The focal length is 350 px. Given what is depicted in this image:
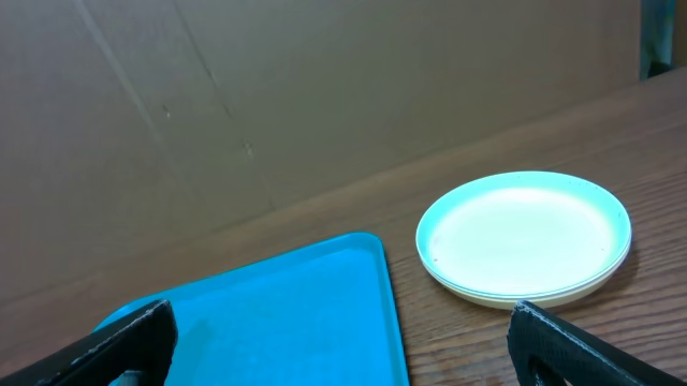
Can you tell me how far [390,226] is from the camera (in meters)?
0.46

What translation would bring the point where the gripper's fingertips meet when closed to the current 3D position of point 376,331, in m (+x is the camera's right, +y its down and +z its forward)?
(0.033, 0.094, 0.224)

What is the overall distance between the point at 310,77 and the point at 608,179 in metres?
0.43

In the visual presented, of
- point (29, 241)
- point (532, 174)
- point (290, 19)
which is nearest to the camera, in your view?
point (532, 174)

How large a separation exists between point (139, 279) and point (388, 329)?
19.32 inches

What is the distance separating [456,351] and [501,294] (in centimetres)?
5.8

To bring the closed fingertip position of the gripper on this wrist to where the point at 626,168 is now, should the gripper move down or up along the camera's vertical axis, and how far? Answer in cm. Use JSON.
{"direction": "up", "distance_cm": 6.1}

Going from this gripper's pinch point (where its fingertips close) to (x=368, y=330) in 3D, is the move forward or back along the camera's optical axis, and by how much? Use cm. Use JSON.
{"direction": "forward", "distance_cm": 22.7}

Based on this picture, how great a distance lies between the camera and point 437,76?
1.862 ft

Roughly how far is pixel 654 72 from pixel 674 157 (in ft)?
0.93

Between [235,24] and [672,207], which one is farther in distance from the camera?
[235,24]

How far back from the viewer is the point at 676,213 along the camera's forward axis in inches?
12.28

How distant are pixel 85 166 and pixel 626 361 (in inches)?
30.24

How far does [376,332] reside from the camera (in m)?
0.32

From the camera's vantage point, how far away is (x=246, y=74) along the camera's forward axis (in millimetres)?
566

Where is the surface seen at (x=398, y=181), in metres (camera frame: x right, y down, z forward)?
(0.095, -0.016, 0.566)

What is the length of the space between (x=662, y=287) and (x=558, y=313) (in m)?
0.07

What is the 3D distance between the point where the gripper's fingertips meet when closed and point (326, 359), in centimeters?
24.6

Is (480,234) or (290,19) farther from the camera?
(290,19)

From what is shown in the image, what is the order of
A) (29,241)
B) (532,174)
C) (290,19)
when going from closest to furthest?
(532,174)
(290,19)
(29,241)

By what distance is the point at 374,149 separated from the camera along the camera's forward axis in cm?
61.9

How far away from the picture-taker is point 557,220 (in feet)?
1.15

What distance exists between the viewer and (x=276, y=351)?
1.125 feet

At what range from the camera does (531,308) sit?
0.09m

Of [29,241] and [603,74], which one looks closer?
[603,74]

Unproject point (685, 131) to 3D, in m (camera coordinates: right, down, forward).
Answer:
(0.408, -0.071, 0.409)

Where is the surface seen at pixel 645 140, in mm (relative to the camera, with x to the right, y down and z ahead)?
(373, -62, 421)
